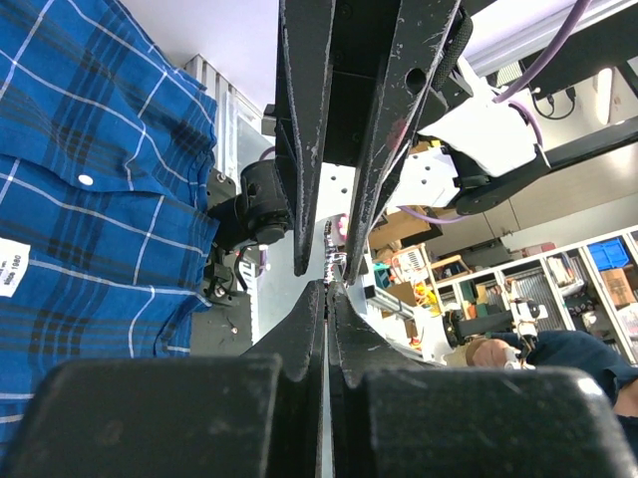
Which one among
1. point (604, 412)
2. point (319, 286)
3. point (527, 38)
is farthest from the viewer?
point (527, 38)

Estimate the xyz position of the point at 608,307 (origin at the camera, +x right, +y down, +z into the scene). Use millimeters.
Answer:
(2203, 524, 2981)

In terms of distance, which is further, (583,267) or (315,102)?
(583,267)

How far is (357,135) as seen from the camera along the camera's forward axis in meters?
0.192

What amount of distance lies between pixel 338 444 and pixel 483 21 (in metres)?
0.761

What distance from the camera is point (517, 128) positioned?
40.9 cm

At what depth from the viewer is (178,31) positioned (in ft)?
1.953

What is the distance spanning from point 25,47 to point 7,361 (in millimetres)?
293

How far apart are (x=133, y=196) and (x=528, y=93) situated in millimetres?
771

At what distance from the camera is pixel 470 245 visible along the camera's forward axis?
4237 millimetres

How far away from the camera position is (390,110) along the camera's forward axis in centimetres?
14.6

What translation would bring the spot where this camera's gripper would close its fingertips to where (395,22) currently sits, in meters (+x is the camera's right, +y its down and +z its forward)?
(0.027, -0.104, 0.002)

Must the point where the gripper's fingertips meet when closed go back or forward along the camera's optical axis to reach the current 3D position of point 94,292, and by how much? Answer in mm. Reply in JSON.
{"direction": "forward", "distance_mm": 170}

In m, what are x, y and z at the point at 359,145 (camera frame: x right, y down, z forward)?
(0.018, -0.047, 0.195)

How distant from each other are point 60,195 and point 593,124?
187.55 inches

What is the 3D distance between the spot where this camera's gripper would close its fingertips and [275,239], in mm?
318

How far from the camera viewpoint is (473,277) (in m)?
3.635

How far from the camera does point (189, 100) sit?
1.640 feet

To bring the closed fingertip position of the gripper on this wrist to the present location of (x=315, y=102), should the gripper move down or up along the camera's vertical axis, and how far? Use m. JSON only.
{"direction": "up", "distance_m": 0.070}

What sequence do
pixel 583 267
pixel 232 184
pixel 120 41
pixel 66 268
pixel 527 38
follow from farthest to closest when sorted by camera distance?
pixel 583 267
pixel 527 38
pixel 232 184
pixel 120 41
pixel 66 268

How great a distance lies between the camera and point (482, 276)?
367.4 cm

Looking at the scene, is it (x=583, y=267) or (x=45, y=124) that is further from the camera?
(x=583, y=267)

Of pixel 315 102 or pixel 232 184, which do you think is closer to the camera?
pixel 315 102

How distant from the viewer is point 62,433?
0.099 ft

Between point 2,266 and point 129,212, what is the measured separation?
129 mm

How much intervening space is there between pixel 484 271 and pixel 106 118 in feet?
12.024

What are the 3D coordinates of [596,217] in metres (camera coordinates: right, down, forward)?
(2.617, -0.212, 3.700)
